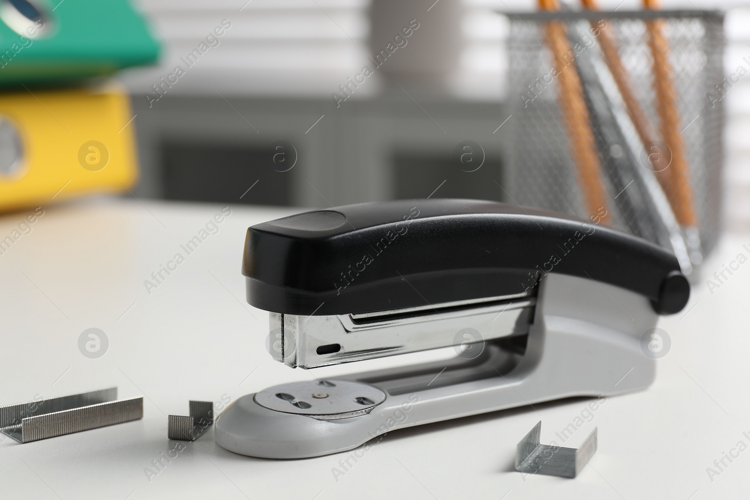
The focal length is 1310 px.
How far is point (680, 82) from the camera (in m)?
0.530
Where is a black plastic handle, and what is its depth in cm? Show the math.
Position in the image: (440, 256)
Edges: (242, 262), (671, 256)
Size in the image = sqrt((671 - 242)**2 + (262 - 256)**2) = 429 px
Physical size ~ 10.8 cm
Depth = focal length * physical size / size in the image = 1310 * 10.8 / 429 = 33.0 cm
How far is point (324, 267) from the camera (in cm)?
31.5
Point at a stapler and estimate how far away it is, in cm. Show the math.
Position in the image: (437, 301)
Edges: (223, 413), (684, 282)
Size in the image = sqrt((684 - 223)**2 + (413 - 282)**2) = 479 px
Physical size ~ 12.3 cm
Depth = focal length * physical size / size in the image = 1310 * 12.3 / 479 = 33.6 cm
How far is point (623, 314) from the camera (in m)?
0.365
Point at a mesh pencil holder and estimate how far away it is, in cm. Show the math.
Position in the image: (616, 130)
Edges: (546, 12), (708, 251)
Size in the image = sqrt((708 - 546)**2 + (251 - 12)**2) = 289 px
Physical size ~ 11.6 cm
Depth = focal length * physical size / size in the image = 1310 * 11.6 / 289 = 52.6 cm
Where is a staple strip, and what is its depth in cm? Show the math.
Position in the image: (80, 419)
Edges: (8, 434), (142, 406)
Size in the image = sqrt((142 - 8)**2 + (434 - 406)**2) = 137 px
Physical size ~ 3.5 cm
Depth = focal length * physical size / size in the image = 1310 * 3.5 / 137 = 33.5 cm
